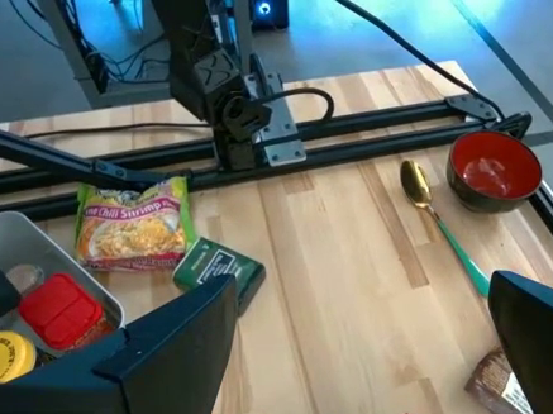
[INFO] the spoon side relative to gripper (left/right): Right.
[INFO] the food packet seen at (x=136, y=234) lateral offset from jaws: 22.2 cm to the left.
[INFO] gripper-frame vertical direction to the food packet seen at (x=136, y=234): Down.
